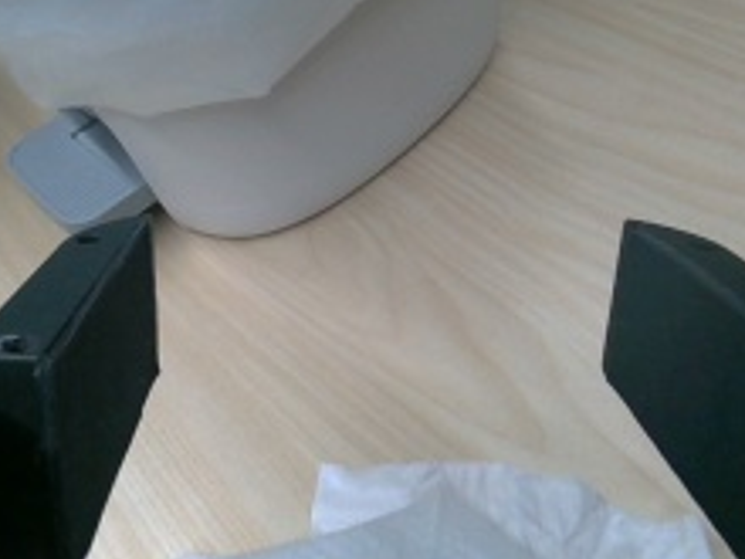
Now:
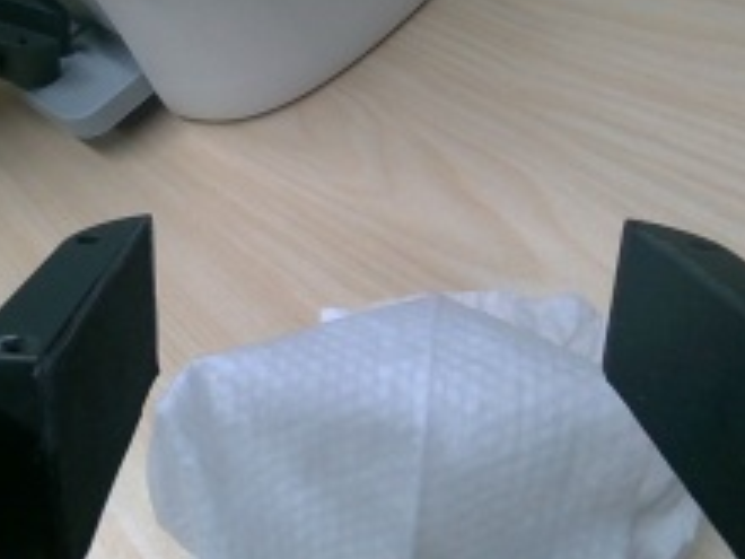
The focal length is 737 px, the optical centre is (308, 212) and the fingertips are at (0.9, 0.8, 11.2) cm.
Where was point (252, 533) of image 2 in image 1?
out of view
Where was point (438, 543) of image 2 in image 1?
out of view
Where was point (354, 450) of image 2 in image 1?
out of view
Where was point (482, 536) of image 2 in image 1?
out of view
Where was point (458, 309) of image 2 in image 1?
[460, 516]
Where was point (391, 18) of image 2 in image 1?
[405, 137]
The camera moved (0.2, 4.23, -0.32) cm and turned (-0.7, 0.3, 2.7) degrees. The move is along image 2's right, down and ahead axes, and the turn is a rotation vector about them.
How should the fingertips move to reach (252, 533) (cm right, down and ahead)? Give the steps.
Match in image 1: out of view, so can't triangulate
Depth by eye ≈ 14.7 cm
Right of the camera = (x - centre x) * depth / focal length = (252 - 308) * 14.7 / 737 = -1.1 cm
Down from the camera = (y - centre y) * depth / focal length = (533 - 212) * 14.7 / 737 = 6.4 cm
Offset = (right, down, depth) - fingertips = (-1.1, 6.4, 14.7) - (0.9, 0.8, 11.2) = (-2.0, 5.6, 3.5) cm
Is that point where the fingertips would close? no
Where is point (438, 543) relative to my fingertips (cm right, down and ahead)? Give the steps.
Match in image 1: out of view, so can't triangulate
Depth by eye ≈ 14.1 cm
Right of the camera = (x - centre x) * depth / focal length = (438 - 308) * 14.1 / 737 = 2.5 cm
Down from the camera = (y - centre y) * depth / focal length = (543 - 212) * 14.1 / 737 = 6.3 cm
Offset = (right, down, depth) - fingertips = (2.5, 6.3, 14.1) - (0.9, 0.8, 11.2) = (1.6, 5.5, 2.9) cm
Is that point where the fingertips would close? no
